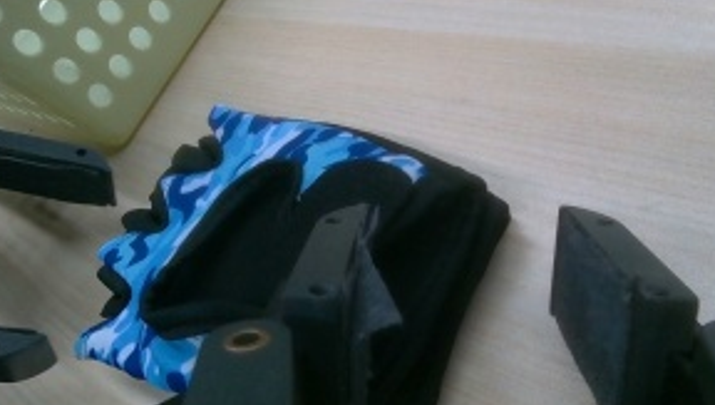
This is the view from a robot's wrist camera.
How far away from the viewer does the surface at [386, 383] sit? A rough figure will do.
about 11 centimeters

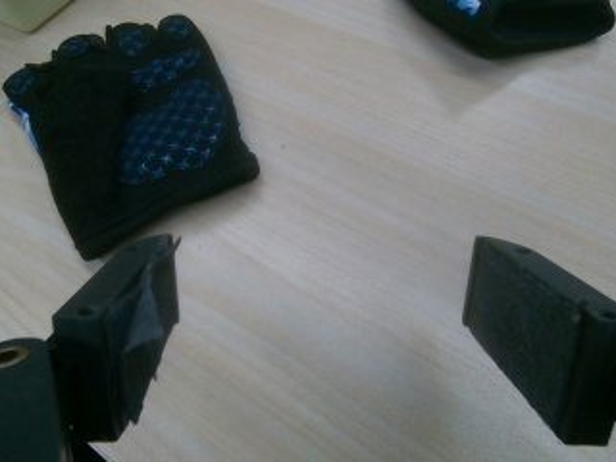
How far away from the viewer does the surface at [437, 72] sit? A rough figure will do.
about 18 centimeters

